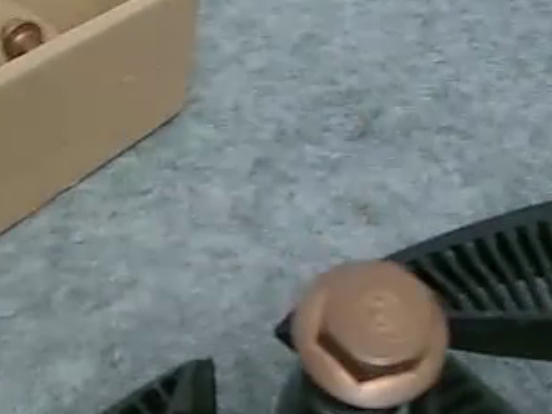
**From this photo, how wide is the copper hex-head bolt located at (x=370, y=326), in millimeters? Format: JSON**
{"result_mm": 20}

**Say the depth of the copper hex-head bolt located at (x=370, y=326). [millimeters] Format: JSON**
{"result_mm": 99}

